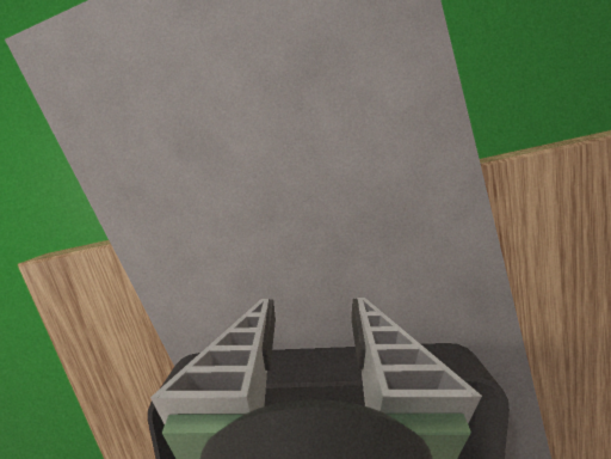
* **which closer to hand, the spot at pixel (113, 378) or the spot at pixel (358, 35):** The spot at pixel (358, 35)
* **TCP to the spot at pixel (78, 77) along tool axis:** 119 millimetres
* **the spot at pixel (78, 77) left-right relation to gripper:** Left
